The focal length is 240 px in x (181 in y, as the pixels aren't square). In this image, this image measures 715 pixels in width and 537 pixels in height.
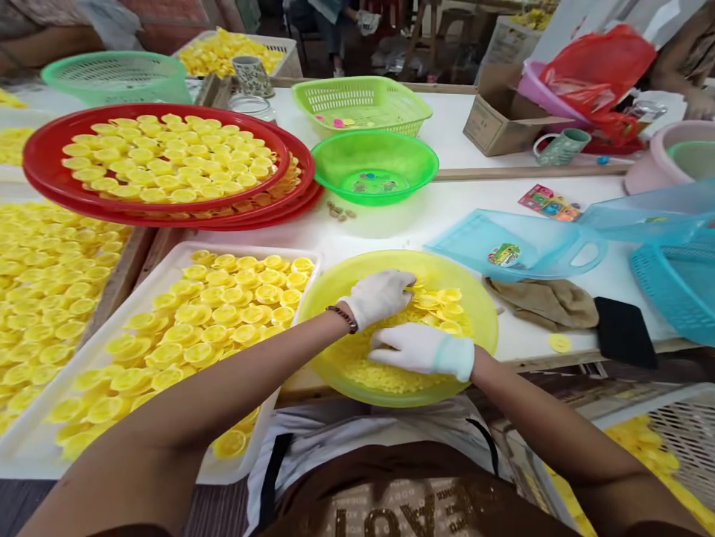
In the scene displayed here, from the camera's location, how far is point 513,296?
1.376 feet

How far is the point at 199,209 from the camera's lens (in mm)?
440

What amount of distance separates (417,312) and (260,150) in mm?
496

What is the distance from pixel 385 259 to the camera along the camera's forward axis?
40.8 centimetres

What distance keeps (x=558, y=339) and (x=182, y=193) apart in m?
0.712

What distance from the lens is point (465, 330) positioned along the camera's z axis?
1.192ft

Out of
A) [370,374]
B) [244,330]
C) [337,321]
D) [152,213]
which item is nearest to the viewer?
[337,321]

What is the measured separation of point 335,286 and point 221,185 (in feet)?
0.966

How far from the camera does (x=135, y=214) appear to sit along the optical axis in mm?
455

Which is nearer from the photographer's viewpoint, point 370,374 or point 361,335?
point 370,374

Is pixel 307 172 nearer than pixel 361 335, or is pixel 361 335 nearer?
pixel 361 335

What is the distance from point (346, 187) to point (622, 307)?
0.695 meters

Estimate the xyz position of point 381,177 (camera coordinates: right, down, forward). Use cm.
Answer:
(6.3, -31.4, 62.7)

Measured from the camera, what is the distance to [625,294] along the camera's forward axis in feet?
1.400

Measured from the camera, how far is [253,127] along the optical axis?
0.517m

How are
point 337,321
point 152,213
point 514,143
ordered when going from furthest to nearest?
point 514,143 → point 152,213 → point 337,321

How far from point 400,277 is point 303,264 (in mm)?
191

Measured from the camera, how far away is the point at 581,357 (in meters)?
0.355

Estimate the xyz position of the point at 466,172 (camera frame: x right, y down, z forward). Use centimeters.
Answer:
(29.5, -34.6, 61.6)

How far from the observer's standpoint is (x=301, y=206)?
1.750ft

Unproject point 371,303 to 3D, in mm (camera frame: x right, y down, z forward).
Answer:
(19, 57, 303)

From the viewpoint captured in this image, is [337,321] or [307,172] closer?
[337,321]

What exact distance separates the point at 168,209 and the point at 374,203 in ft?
1.146
